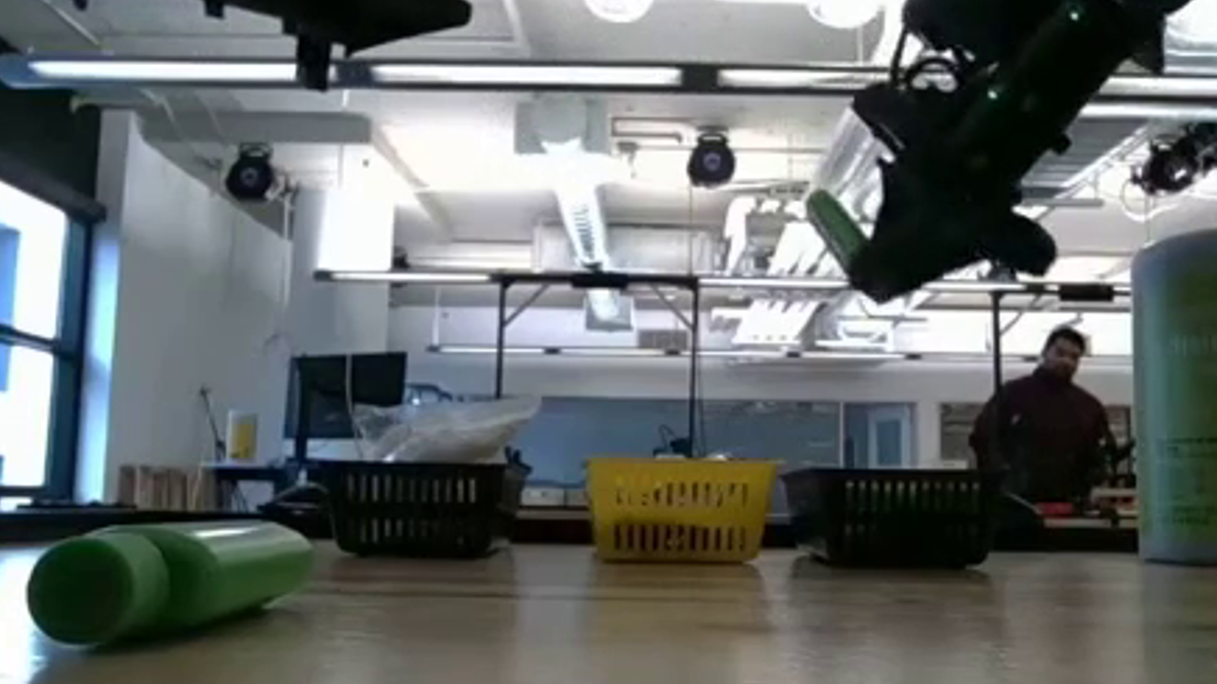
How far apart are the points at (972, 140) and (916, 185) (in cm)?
4.5
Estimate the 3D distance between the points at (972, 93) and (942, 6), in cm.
6.0
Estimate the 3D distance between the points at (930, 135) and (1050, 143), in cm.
9.7
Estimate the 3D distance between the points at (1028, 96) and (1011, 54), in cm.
3.4
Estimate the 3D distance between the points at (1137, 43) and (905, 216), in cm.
15.5
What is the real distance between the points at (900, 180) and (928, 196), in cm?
2.5
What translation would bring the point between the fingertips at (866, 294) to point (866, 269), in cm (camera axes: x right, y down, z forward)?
-0.3, -1.4, -1.5
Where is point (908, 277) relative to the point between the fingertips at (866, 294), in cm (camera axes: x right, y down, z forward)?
2.5, -1.0, -0.6
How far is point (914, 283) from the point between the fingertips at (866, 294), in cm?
3.0
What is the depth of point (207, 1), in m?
0.51
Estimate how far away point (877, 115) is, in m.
0.51
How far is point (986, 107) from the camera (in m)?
0.54
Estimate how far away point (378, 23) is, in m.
0.55
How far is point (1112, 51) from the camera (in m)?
0.52
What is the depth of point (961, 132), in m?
0.55
